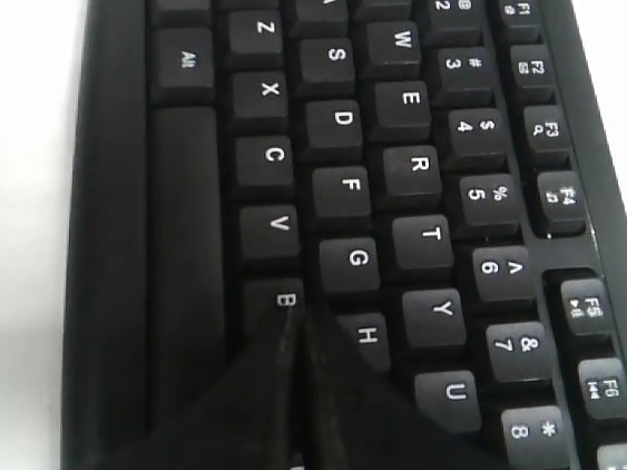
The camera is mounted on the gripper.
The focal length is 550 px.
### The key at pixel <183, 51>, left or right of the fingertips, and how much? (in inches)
That's 1.2 inches to the left.

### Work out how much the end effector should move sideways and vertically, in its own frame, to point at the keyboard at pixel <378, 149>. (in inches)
You'd move 0.9 inches to the right and 1.6 inches up.

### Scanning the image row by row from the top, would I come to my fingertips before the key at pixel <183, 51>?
No.

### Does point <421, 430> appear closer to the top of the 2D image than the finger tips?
No.

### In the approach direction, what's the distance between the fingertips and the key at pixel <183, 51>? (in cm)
Something like 5.6 centimetres.

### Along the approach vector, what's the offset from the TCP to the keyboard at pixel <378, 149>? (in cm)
That'd be 4.2 centimetres.

